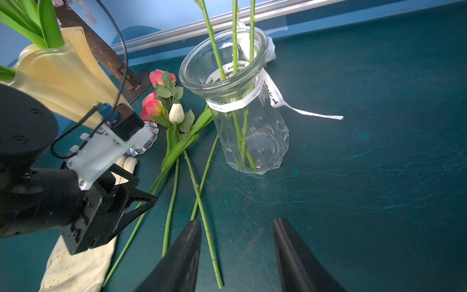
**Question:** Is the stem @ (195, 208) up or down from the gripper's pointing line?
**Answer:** down

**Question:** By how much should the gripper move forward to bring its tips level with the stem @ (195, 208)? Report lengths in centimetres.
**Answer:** 13.8 centimetres

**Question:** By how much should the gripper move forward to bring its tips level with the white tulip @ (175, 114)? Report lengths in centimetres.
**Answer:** 29.7 centimetres

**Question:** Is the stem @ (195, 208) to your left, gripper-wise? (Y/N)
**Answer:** Y

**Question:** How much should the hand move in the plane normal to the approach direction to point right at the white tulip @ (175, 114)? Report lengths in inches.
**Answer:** left 5.3 inches, then down 1.3 inches

